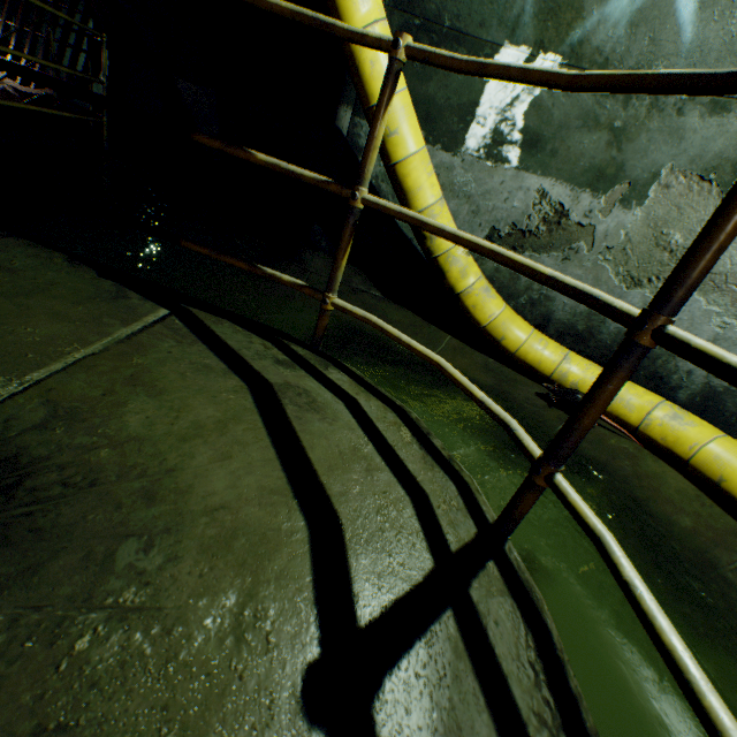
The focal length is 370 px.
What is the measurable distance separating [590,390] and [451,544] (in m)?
0.56

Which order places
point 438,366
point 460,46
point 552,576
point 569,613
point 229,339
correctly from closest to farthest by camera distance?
1. point 438,366
2. point 229,339
3. point 569,613
4. point 552,576
5. point 460,46

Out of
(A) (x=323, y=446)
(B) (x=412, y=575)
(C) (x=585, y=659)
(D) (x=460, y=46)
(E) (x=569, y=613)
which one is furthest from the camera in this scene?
(D) (x=460, y=46)

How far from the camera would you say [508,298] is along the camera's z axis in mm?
4469

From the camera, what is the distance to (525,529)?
8.71 feet

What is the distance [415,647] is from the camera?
2.57 feet

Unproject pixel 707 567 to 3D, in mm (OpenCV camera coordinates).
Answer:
(2409, 1411, 2617)

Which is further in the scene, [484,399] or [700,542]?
[700,542]

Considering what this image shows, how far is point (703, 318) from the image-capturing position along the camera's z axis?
3.37 metres

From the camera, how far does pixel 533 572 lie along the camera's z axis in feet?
7.66

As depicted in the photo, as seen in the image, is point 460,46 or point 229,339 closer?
point 229,339

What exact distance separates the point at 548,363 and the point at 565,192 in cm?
181

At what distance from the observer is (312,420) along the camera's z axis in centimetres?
133

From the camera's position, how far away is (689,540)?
9.16ft

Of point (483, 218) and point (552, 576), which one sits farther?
point (483, 218)

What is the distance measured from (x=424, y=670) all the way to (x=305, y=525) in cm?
40

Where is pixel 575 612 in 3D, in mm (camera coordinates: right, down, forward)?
(1224, 1442, 2182)

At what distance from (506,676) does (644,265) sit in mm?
4111

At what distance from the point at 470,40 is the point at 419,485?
175 inches

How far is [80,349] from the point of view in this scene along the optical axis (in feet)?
4.15

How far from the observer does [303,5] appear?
21.4 feet

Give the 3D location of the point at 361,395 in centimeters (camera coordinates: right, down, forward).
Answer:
(-3, 12, 158)

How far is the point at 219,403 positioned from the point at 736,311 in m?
4.22
